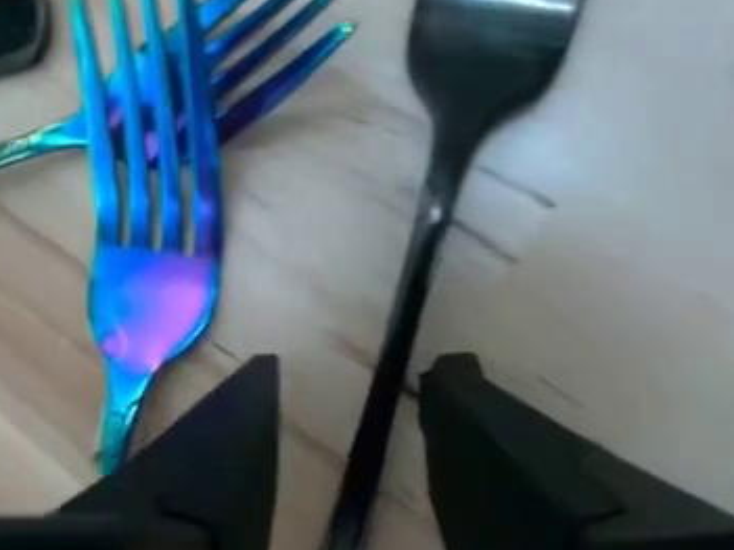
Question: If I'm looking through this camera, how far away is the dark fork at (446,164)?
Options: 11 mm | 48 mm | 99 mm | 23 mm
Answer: 99 mm

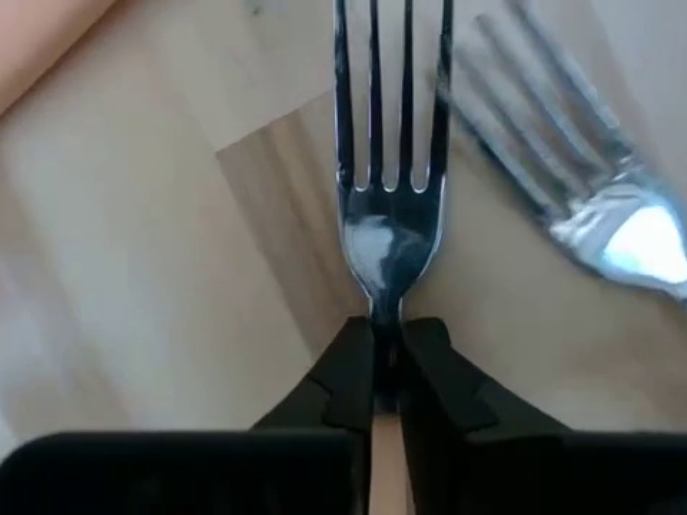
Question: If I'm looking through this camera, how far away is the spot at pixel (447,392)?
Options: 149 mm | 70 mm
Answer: 70 mm

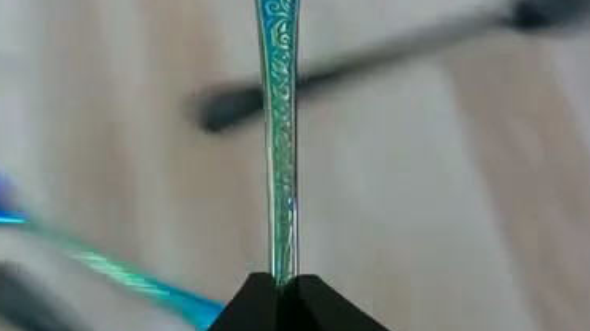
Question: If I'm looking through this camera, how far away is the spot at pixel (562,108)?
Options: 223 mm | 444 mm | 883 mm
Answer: 223 mm

